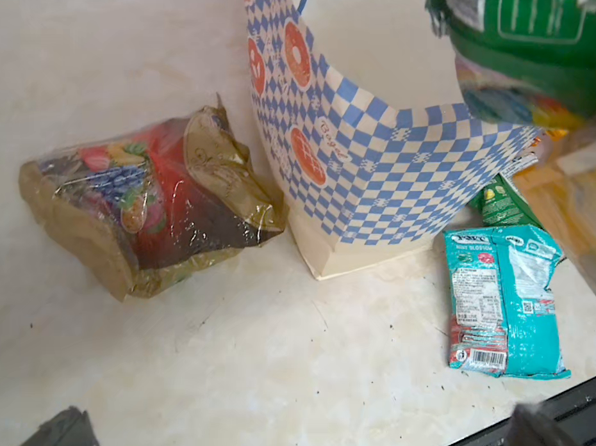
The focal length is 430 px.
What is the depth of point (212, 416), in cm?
41.9
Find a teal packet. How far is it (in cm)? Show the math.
Position in the image: (502, 262)
Endpoints: (452, 306), (554, 301)
Size in the image = sqrt((554 - 452)^2 + (306 - 301)^2) = 102 px
Real size: about 11.9 cm
Depth = focal length * real size / size in the image = 430 * 11.9 / 102 = 50.2 cm
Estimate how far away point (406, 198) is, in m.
0.344
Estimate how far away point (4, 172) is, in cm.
49.6
